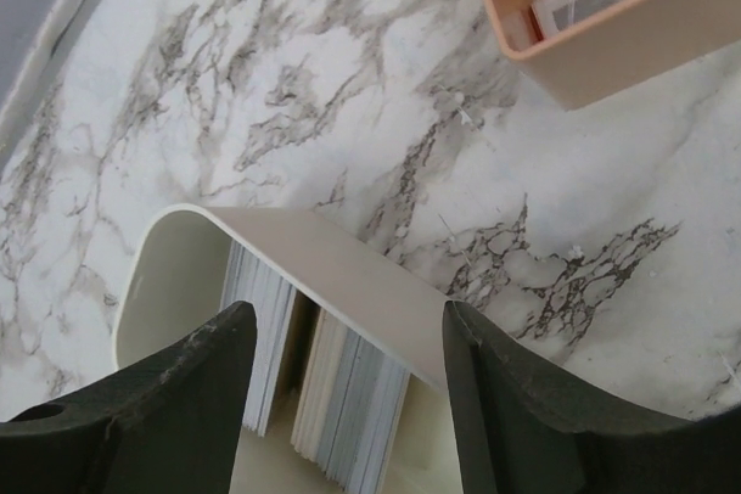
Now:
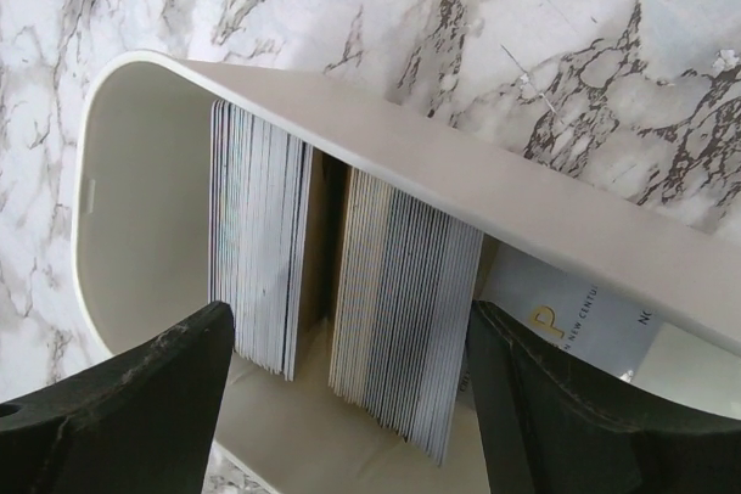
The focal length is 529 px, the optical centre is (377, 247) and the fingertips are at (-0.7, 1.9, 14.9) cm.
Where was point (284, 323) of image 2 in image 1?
[263, 397]
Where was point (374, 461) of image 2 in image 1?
out of view
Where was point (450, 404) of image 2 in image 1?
[372, 469]
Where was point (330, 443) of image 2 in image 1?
[286, 487]
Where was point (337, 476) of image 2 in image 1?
out of view
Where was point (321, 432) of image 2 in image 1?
[280, 482]
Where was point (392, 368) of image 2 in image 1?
[339, 435]
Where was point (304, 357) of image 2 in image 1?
[274, 421]
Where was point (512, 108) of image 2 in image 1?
[443, 258]
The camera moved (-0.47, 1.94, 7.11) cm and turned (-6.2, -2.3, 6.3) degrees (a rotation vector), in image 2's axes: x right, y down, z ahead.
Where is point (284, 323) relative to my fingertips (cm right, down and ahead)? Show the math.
Same point in image 1: (263, 397)
Lens distortion: small, but there's too little parallax to triangulate reliably
Depth by eye: about 16.1 cm
Right of the camera = (x - centre x) * depth / focal length = (284 - 377) * 16.1 / 529 = -2.8 cm
Down from the camera = (y - centre y) * depth / focal length = (323 - 247) * 16.1 / 529 = 2.3 cm
From the fingertips = (right, down, depth) - fingertips = (-2.8, 2.3, 16.1) - (-0.7, 1.9, 14.9) = (-2.1, 0.4, 1.2) cm
Between the fingers? maybe
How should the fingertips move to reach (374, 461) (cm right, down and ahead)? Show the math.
Same point in image 1: out of view, so can't triangulate
Depth by eye: about 15.3 cm
Right of the camera = (x - centre x) * depth / focal length = (374 - 377) * 15.3 / 529 = -0.1 cm
Down from the camera = (y - centre y) * depth / focal length = (461 - 247) * 15.3 / 529 = 6.2 cm
From the fingertips = (right, down, depth) - fingertips = (-0.1, 6.2, 15.3) - (-0.7, 1.9, 14.9) = (0.6, 4.3, 0.4) cm
Between the fingers? no
